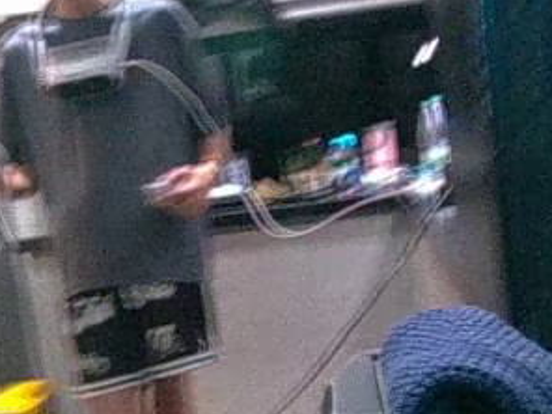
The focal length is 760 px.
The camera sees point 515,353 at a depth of 8 centimetres.
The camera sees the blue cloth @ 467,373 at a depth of 8 centimetres.
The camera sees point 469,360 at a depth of 8 centimetres.
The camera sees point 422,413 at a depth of 8 centimetres.
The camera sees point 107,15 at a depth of 129 centimetres.
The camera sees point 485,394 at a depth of 8 centimetres.
